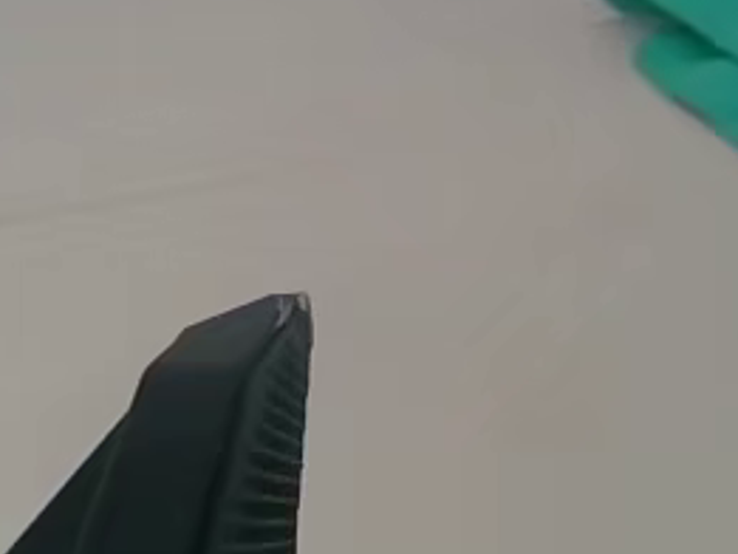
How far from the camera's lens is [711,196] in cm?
27.1

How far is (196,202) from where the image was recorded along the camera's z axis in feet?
1.019

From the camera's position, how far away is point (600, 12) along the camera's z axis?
0.377 metres

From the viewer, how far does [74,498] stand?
7.4 cm

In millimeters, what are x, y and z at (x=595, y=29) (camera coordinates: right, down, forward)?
(75, -82, 366)

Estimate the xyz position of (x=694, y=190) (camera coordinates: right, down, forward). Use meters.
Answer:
(0.081, -0.021, 0.273)

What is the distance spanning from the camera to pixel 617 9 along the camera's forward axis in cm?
36.6

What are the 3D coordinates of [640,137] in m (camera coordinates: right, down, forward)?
(0.074, -0.038, 0.301)

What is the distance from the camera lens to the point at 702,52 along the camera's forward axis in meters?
0.331

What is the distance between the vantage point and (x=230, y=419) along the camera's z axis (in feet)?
0.248

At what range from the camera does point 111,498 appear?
71 millimetres

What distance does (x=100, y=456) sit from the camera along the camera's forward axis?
0.076 meters
